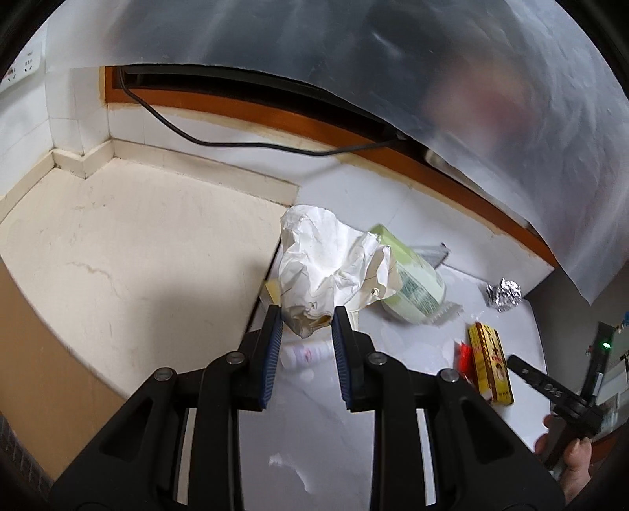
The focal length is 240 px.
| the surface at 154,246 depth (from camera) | 24 centimetres |
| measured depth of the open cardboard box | no open cardboard box visible |
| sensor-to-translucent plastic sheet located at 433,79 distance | 17 centimetres |
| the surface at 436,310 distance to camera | 22 centimetres |
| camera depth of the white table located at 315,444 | 16 centimetres |
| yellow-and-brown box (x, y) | 490,362 |
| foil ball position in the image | 504,294 |
